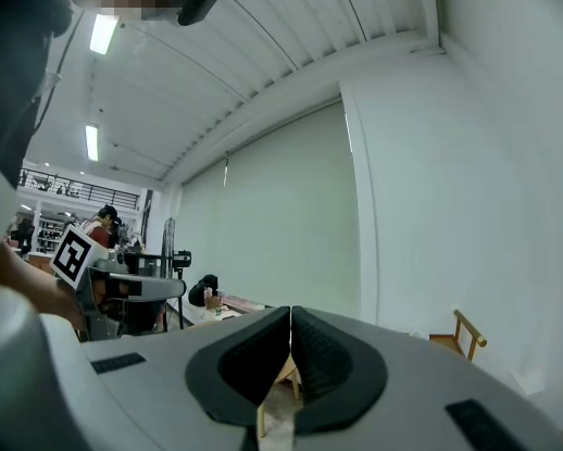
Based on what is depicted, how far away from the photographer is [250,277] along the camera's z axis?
1.617m

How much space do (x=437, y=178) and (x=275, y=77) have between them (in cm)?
177.6

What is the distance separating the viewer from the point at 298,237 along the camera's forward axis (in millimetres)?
1339

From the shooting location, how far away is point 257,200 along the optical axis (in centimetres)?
170.9

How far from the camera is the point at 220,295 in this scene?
2026 millimetres

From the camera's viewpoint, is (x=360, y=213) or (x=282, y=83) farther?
(x=282, y=83)

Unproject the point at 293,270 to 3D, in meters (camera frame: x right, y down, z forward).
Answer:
(0.101, 0.366, 1.318)

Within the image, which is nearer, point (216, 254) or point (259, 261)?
point (259, 261)

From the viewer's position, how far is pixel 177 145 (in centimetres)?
246.1

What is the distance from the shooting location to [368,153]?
3.052 ft

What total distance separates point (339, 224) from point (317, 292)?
539 mm

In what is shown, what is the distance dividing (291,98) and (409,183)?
1.341 m

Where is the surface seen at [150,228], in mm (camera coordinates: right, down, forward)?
(-3554, 72, 3862)

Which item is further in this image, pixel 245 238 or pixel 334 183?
pixel 245 238

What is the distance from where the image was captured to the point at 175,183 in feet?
10.459

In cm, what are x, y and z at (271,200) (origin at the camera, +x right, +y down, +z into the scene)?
(-10.1, -24.3, 158.8)

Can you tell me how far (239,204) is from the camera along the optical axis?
74.36 inches

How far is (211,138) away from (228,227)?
1340mm

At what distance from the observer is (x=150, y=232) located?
150.73 inches

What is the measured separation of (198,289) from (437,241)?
248.0 centimetres

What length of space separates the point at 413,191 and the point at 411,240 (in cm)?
27.6

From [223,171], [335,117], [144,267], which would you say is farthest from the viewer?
[223,171]

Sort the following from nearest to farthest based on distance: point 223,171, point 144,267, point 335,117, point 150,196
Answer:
point 335,117
point 144,267
point 223,171
point 150,196
